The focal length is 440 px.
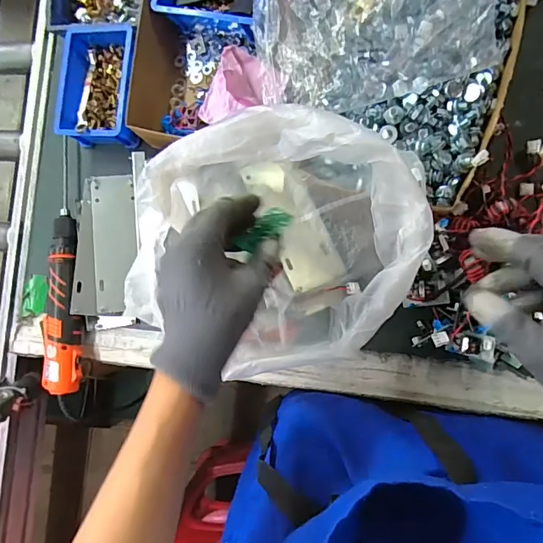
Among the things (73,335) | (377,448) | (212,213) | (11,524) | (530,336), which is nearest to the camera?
(530,336)

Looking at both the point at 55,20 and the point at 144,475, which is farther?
the point at 55,20

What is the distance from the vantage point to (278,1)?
486 millimetres

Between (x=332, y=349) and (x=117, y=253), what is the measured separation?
0.320 meters

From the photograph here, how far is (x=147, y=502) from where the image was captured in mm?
294

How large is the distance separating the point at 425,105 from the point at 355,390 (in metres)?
0.324

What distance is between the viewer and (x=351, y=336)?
0.459 m

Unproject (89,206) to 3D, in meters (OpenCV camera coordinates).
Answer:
(-0.242, -0.087, 0.590)

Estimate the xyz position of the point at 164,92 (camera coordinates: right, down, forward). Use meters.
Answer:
(-0.142, -0.238, 0.587)

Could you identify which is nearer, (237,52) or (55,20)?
(237,52)

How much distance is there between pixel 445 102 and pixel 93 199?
44.1 centimetres

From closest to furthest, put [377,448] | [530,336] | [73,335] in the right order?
[530,336], [377,448], [73,335]

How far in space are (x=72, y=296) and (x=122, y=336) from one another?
0.083 metres

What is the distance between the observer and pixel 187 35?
0.595 meters

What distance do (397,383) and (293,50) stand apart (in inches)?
15.27

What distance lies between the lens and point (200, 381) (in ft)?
0.974

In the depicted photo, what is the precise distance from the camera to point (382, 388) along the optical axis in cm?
51.5

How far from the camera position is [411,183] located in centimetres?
38.4

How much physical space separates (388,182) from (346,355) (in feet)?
0.606

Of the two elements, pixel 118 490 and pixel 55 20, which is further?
pixel 55 20

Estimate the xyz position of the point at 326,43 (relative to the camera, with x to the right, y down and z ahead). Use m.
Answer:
(0.058, -0.241, 0.467)

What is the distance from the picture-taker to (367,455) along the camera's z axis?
15.25 inches

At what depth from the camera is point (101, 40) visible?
604mm
